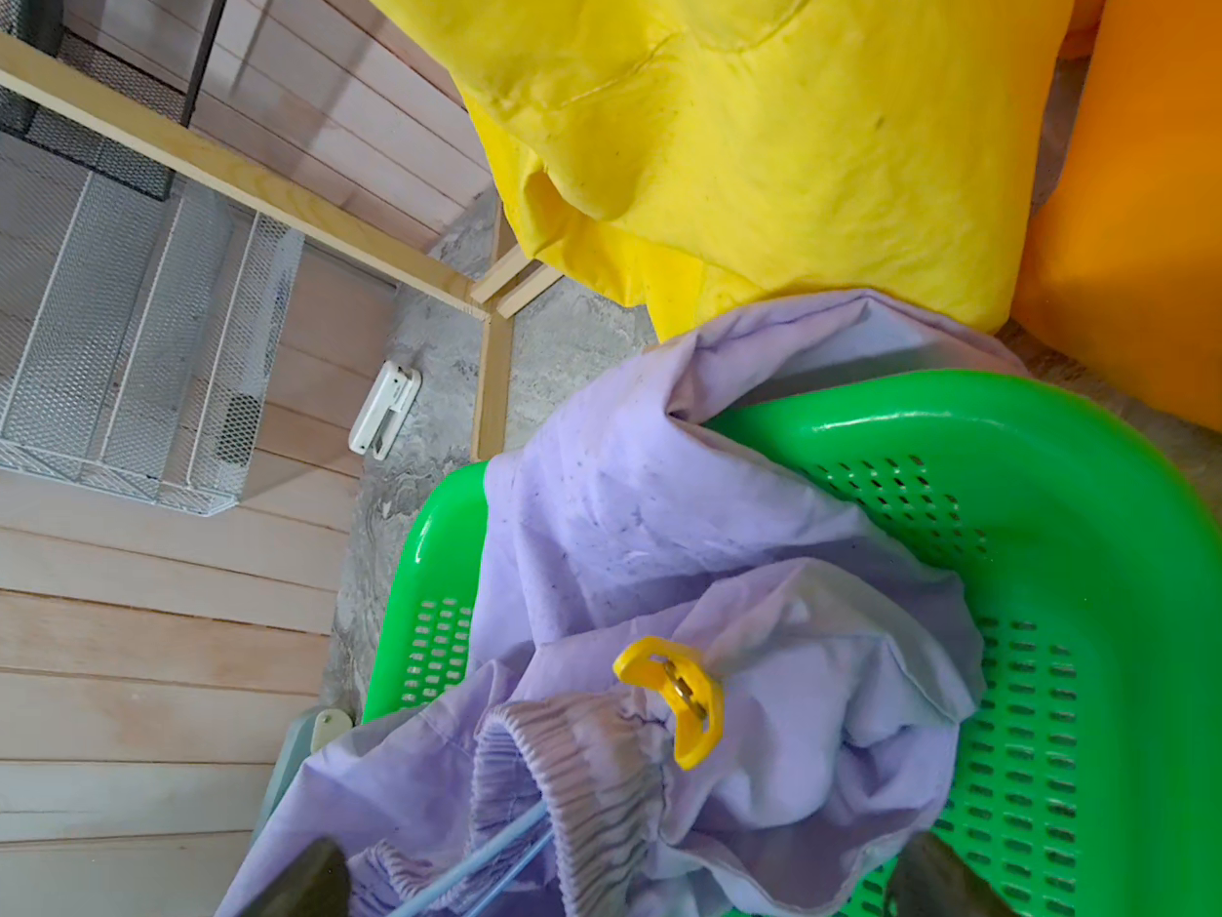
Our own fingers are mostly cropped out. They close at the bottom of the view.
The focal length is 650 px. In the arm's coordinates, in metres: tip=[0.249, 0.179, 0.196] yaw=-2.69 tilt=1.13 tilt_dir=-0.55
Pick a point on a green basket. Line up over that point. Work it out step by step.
Green basket: pixel (1109, 799)
Spot straight below the gripper: (631, 873)
Gap right in the image ≈ 0.016 m
Gap up in the image ≈ 0.010 m
Image right, in the arm's axes = (cos(yaw), sin(yaw)) = (cos(-2.69), sin(-2.69)) = (-0.900, -0.436)
Image up, in the arm's axes = (-sin(yaw), cos(yaw)) = (0.436, -0.900)
Move = gap right · image right + gap up · image up = 0.016 · (-0.900, -0.436) + 0.010 · (0.436, -0.900) = (-0.010, -0.016) m
New position = tip + move = (0.249, 0.179) + (-0.010, -0.016) = (0.239, 0.163) m
Length of the move = √((-0.010)² + (-0.016)²) = 0.019 m
Lined up before the move (within 0.02 m)? 0.019 < 0.02, so yes
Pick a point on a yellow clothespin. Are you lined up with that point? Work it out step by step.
Yellow clothespin: pixel (660, 665)
Spot straight below the gripper: (631, 873)
Gap right in the image ≈ -0.051 m (as if seen from straight overhead; perspective puts the point's pixel right of the landing spot)
Gap up in the image ≈ 0.040 m
Image right, in the arm's axes = (cos(yaw), sin(yaw)) = (cos(-2.69), sin(-2.69)) = (-0.900, -0.436)
Image up, in the arm's axes = (-sin(yaw), cos(yaw)) = (0.436, -0.900)
Move = gap right · image right + gap up · image up = -0.051 · (-0.900, -0.436) + 0.040 · (0.436, -0.900) = (0.063, -0.014) m
New position = tip + move = (0.249, 0.179) + (0.063, -0.014) = (0.312, 0.165) m
Length of the move = √(0.063² + (-0.014)²) = 0.065 m
Lined up (within 0.02 m)? 0.065 ≥ 0.02, so no
